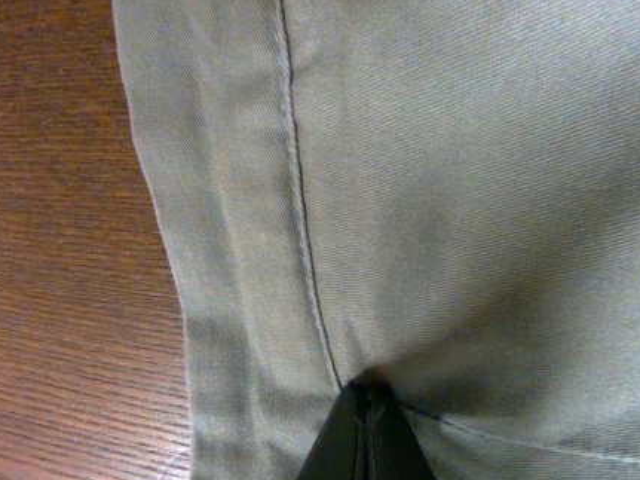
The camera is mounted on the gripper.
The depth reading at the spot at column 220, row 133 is 112 mm.
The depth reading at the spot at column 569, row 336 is 86 mm.
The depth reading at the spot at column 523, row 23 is 84 mm.
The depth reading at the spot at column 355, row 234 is 102 mm.
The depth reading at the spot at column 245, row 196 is 112 mm.
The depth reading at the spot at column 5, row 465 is 161 mm.
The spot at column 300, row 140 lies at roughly 104 mm from the camera.
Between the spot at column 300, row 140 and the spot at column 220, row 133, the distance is 21 mm.
